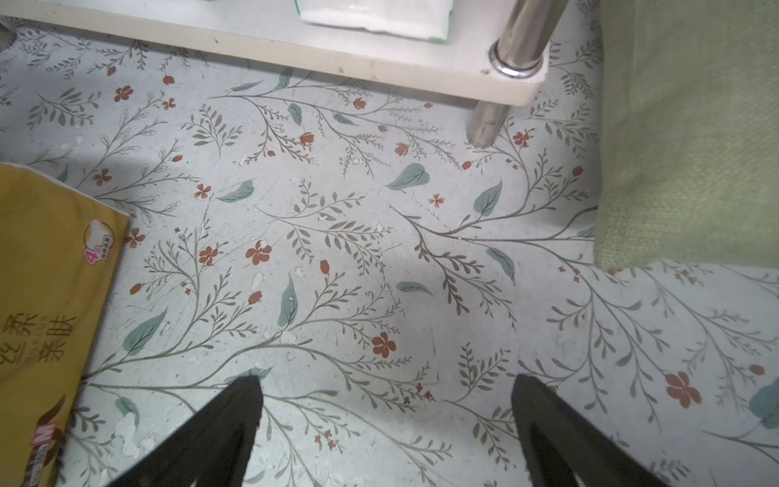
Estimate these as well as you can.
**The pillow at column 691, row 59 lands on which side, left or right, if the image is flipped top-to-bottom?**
Right.

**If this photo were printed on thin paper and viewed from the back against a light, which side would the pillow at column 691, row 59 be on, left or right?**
Left.

